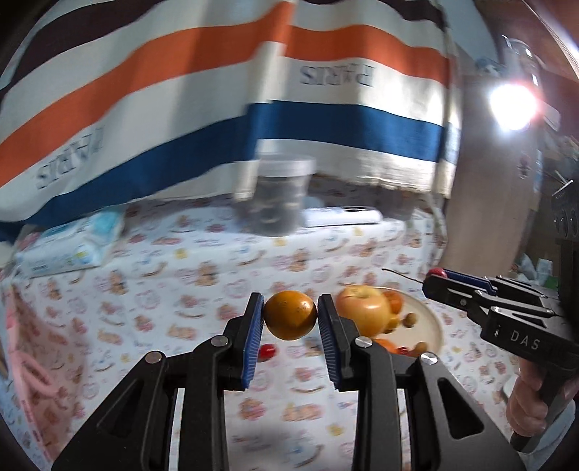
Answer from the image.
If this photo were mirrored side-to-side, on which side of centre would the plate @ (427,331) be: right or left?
left
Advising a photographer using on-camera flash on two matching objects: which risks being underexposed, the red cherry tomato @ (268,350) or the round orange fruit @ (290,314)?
the red cherry tomato
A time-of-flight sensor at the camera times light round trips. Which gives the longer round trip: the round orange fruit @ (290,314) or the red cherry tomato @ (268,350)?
the red cherry tomato
